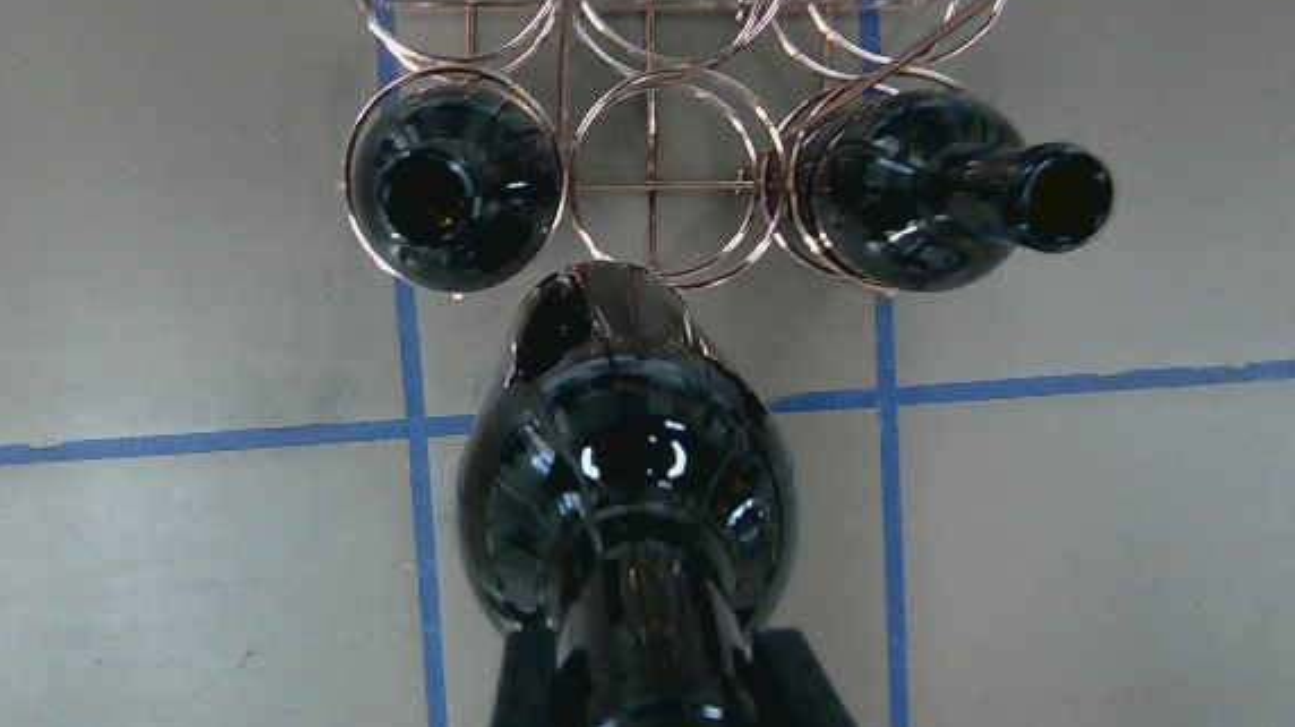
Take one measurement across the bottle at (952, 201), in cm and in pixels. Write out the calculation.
Real size ≈ 6.6 cm
Endpoints: (952, 93), (952, 286)
Size in pixels = 286 - 93 = 193 px
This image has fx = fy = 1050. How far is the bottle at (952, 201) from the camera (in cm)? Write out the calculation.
Distance from the camera = focal length × real size / size in pixels = 1050 × 6.6 / 193 = 35.9 cm
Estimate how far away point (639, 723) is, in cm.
11.8
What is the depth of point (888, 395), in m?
0.530
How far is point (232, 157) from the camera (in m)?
0.509
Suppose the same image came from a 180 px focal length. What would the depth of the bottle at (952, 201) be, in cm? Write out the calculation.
Distance from the camera = focal length × real size / size in pixels = 180 × 6.6 / 193 = 6.2 cm
